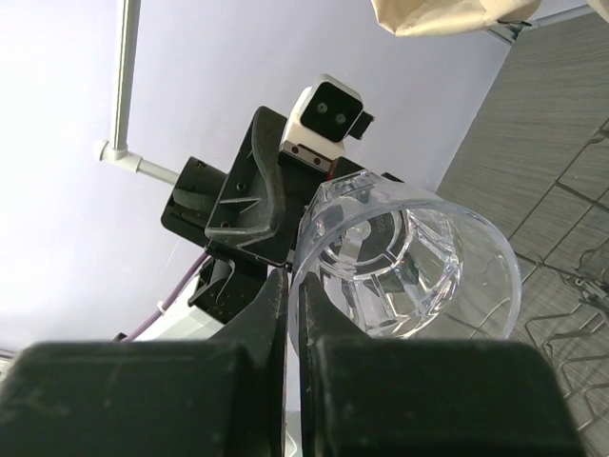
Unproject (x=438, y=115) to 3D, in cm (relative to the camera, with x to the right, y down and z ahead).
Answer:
(28.2, -23.8, 75.6)

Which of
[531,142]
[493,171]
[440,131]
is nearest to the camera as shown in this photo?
[531,142]

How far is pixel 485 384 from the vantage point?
3.2cm

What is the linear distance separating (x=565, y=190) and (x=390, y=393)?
541 millimetres

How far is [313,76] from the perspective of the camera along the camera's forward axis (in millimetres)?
708

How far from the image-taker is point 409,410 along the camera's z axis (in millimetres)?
31

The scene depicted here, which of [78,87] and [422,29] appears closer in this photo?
[422,29]

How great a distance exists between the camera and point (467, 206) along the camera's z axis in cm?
63.4

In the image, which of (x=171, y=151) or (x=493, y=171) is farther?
(x=171, y=151)

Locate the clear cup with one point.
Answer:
(409, 257)

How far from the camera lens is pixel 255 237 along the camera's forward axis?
0.209m

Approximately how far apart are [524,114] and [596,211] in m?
0.230

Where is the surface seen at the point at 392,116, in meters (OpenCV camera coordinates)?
(0.187, -0.233, 0.748)

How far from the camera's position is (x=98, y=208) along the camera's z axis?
2.443 feet

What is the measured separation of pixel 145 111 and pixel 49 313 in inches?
19.38

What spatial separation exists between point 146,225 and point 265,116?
23.00 inches

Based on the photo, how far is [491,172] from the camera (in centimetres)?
60.4

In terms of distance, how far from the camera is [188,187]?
0.320 meters
